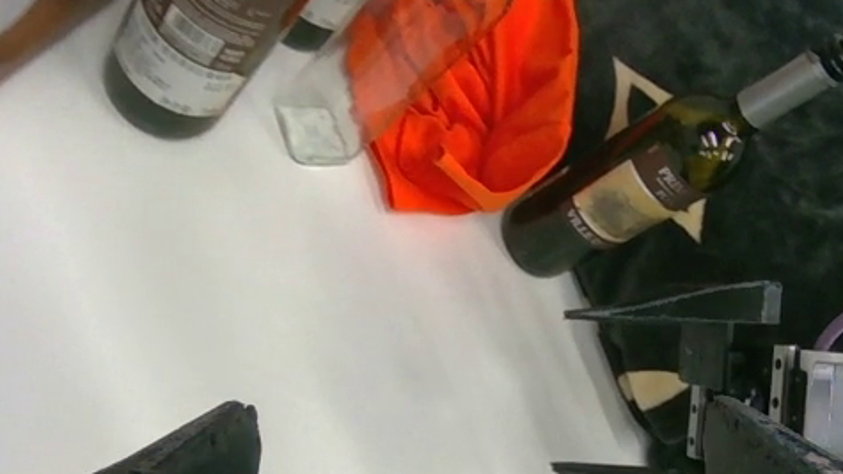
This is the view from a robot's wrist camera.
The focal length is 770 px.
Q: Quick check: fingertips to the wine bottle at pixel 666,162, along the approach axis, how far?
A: 34.0cm.
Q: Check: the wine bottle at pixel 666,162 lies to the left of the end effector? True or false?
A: False.
